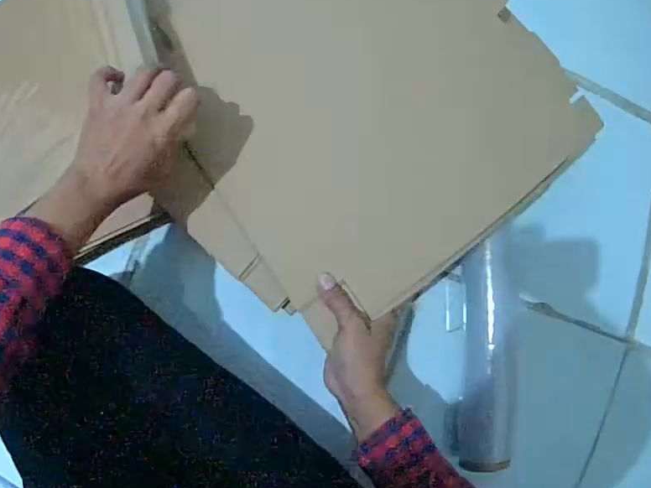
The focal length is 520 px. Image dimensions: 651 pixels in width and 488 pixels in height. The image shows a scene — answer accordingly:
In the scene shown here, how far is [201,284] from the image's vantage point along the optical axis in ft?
1.85

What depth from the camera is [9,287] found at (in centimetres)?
28.3

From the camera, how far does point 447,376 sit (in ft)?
1.89

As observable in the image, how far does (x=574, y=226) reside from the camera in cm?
59.9

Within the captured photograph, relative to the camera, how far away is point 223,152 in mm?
492

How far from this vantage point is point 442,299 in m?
0.60

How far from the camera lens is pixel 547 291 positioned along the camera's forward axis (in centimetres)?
58.1

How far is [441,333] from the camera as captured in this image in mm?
593

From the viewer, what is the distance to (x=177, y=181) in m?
0.49
